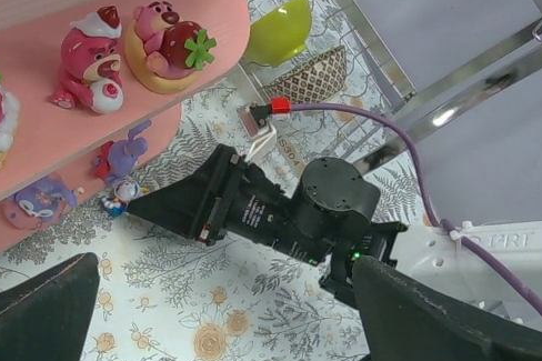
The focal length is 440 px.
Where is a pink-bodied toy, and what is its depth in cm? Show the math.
Location: (167, 49)
Endpoints: (136, 77), (186, 21)
Size in pixels = √((186 - 136)² + (77 - 21)²) = 75 px
Real size ≈ 5.3 cm
Depth = focal length × real size / size in pixels = 440 × 5.3 / 75 = 31.1 cm
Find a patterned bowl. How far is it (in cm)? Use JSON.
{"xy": [318, 79], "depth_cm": 53.8}
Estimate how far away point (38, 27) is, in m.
0.291
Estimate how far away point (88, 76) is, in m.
0.258
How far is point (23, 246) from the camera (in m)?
0.427
